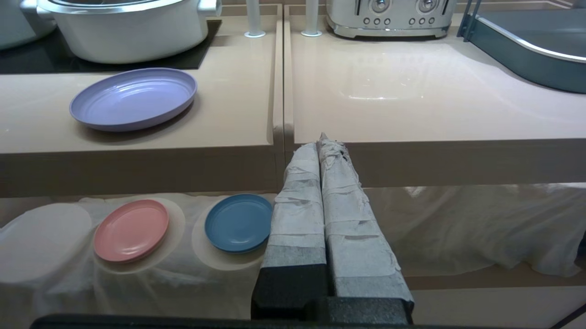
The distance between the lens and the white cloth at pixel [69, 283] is 74.2 centimetres.
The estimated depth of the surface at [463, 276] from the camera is 81.0 centimetres.
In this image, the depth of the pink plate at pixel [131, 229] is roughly 82.0 centimetres.
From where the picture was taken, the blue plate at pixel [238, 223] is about 82.7 centimetres away.
